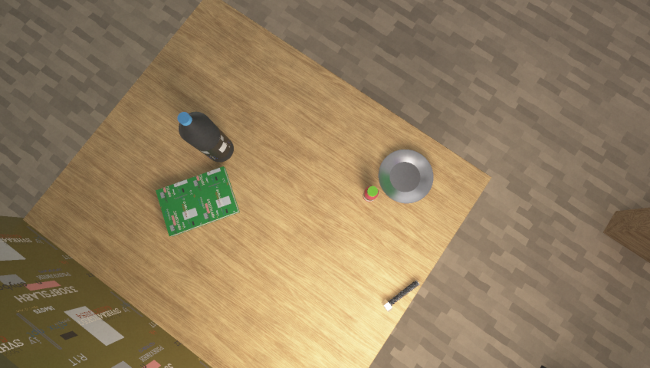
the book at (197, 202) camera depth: 116.7 cm
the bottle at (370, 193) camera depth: 108.8 cm
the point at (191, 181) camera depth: 117.7 cm
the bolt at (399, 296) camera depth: 111.9 cm
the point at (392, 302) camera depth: 111.6 cm
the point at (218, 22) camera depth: 128.7 cm
